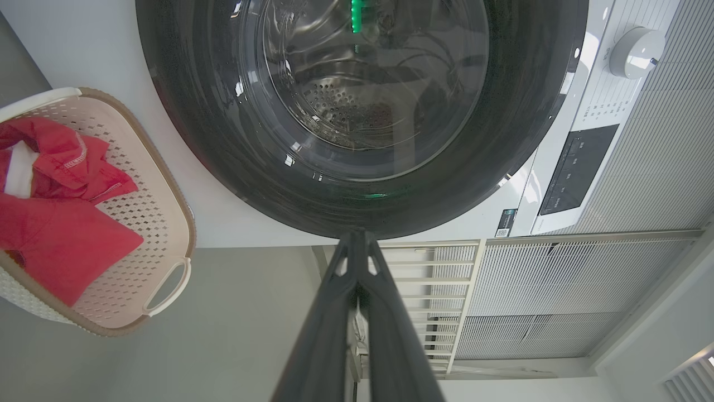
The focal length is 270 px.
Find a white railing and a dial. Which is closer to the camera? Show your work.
White railing: pixel (423, 273), depth ≈ 181.8 cm
Dial: pixel (636, 44), depth ≈ 30.0 cm
Comparison: 30.0 < 181.8
Answer: dial
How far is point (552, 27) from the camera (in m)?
0.265
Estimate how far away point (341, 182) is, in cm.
45.2
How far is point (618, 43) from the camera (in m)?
0.303
